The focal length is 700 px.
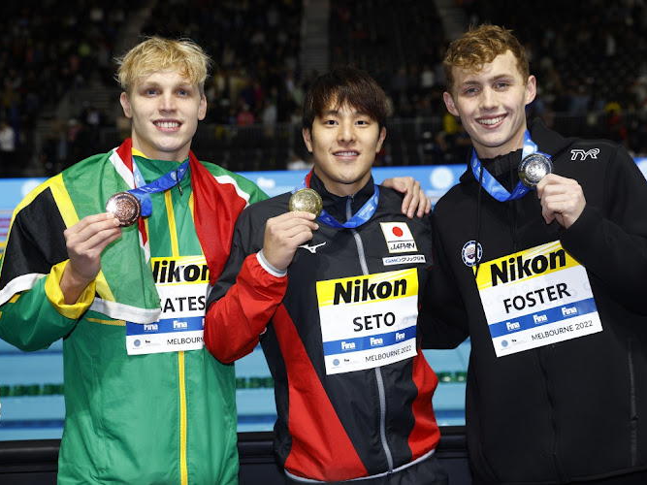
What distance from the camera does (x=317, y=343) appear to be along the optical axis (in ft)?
7.22

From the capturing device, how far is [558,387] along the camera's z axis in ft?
7.00

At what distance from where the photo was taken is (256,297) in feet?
6.72

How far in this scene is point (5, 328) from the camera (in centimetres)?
221

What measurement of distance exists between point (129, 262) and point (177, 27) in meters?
19.2

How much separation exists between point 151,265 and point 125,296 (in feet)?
0.48

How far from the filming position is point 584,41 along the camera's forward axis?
1864cm

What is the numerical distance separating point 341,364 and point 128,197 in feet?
2.67

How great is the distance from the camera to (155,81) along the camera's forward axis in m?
2.34

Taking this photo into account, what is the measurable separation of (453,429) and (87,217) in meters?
1.86

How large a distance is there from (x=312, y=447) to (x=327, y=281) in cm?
51

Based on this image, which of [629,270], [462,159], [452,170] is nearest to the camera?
[629,270]

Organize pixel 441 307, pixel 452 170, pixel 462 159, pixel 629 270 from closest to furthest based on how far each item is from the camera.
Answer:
pixel 629 270 < pixel 441 307 < pixel 452 170 < pixel 462 159

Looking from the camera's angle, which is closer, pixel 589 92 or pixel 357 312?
pixel 357 312

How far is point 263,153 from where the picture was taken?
13323 mm

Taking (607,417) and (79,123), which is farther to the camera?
(79,123)

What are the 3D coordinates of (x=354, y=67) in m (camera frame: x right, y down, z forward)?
(0.11, -0.61, 2.44)

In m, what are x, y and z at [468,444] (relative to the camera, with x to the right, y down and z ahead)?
(0.47, 0.66, 2.31)

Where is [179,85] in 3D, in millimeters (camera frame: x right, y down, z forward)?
(-479, -523, 2354)

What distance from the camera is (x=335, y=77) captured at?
2338mm

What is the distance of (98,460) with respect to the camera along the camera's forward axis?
216 cm

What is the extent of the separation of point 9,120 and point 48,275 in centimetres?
1522

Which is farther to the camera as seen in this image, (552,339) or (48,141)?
(48,141)
